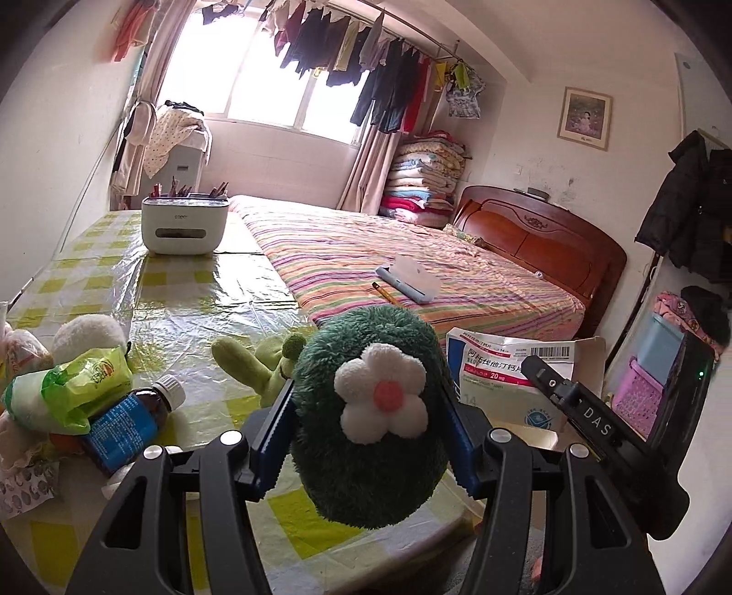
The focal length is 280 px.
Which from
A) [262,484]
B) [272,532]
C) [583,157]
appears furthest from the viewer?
[583,157]

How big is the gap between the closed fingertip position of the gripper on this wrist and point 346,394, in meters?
0.042

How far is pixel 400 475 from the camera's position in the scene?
0.290ft

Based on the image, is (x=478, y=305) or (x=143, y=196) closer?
(x=478, y=305)

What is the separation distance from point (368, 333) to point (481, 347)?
0.162m

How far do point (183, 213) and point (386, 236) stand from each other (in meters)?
0.932

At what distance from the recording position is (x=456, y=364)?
0.771 ft

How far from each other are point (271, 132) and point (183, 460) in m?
2.887

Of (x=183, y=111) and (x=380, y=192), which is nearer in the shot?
(x=183, y=111)

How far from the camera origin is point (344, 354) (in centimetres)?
9.8

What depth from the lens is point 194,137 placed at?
1439 millimetres

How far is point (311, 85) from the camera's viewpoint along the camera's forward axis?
2114 millimetres

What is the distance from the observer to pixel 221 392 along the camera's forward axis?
9.76 inches

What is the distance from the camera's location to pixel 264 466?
66mm

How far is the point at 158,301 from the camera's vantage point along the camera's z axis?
1.124 ft

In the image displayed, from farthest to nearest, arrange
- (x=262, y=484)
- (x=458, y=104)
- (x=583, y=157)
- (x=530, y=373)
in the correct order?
(x=458, y=104) → (x=583, y=157) → (x=530, y=373) → (x=262, y=484)

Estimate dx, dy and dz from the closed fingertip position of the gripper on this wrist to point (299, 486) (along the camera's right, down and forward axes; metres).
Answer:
(-0.052, 0.104, 0.056)

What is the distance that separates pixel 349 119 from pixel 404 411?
2.929m

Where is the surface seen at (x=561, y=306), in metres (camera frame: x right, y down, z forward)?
(1.018, -0.023, 1.213)

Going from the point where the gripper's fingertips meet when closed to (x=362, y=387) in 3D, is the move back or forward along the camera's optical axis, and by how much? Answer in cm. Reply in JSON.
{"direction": "back", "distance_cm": 4.1}

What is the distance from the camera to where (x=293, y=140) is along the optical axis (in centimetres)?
235.6

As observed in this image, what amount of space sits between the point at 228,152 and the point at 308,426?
2780 mm

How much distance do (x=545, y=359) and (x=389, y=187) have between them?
2.971m

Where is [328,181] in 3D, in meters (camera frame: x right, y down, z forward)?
(-0.405, -1.387, 2.760)

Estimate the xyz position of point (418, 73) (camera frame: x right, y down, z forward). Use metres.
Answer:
(0.500, -2.280, 1.947)

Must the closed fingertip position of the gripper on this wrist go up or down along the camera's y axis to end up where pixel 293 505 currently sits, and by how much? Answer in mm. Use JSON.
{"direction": "down", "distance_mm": 111}
